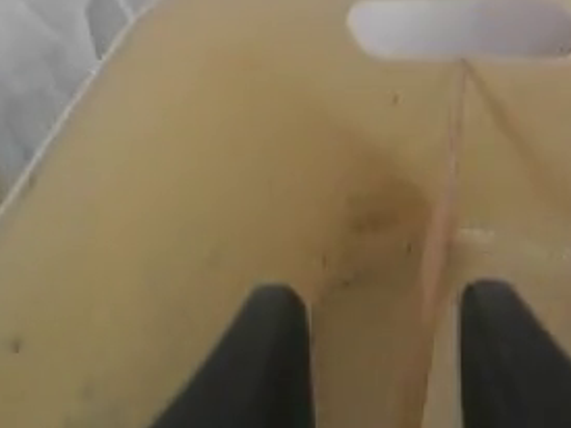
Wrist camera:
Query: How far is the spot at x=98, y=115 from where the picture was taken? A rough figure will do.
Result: 0.28 m
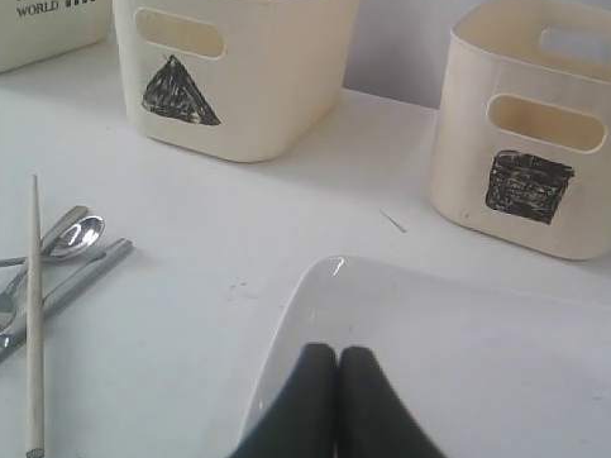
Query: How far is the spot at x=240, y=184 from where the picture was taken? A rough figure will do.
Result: 0.53 m
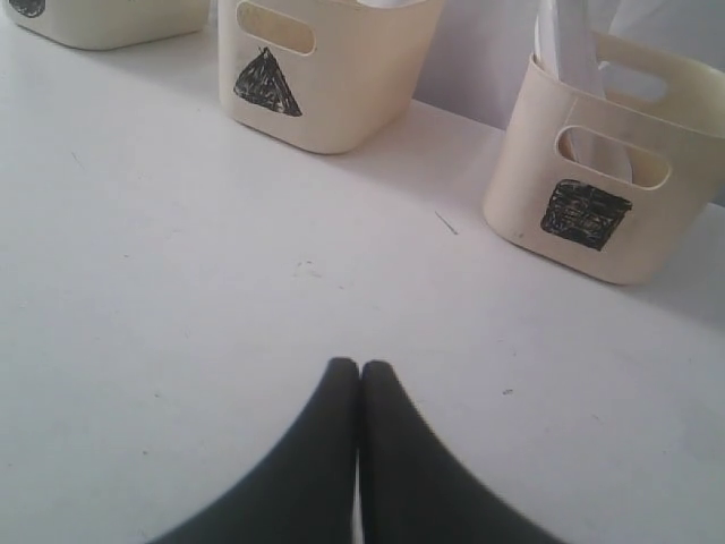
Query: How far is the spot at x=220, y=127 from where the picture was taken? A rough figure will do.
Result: 0.56 m
